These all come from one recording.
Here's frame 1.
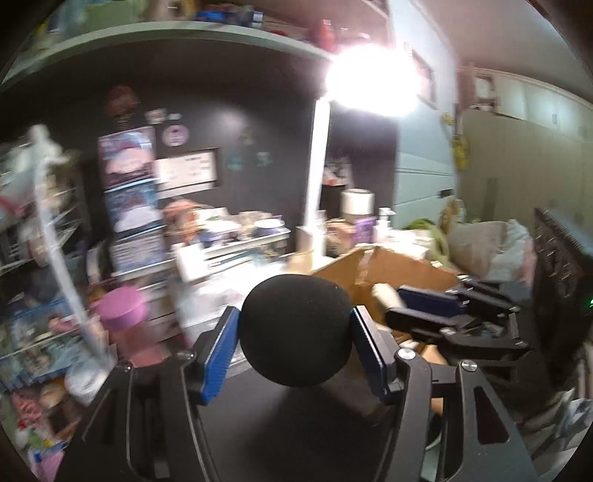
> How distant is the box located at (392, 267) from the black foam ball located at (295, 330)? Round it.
about 26 centimetres
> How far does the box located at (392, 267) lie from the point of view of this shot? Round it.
about 33 centimetres
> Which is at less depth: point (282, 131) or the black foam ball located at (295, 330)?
the black foam ball located at (295, 330)
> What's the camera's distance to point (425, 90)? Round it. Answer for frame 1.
about 108 centimetres
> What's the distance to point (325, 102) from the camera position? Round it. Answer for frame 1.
about 41 centimetres
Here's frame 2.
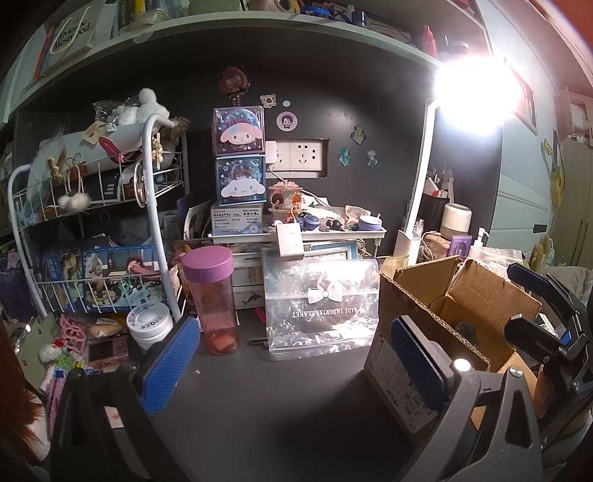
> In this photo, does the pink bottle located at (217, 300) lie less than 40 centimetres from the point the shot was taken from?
yes
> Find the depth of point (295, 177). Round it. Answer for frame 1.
about 65 centimetres
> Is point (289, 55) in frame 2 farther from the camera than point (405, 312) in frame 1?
yes
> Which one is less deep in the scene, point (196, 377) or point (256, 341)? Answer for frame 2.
point (196, 377)
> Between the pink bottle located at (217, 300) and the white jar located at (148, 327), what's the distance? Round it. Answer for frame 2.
about 11 centimetres
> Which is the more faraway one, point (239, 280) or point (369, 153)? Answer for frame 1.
point (369, 153)
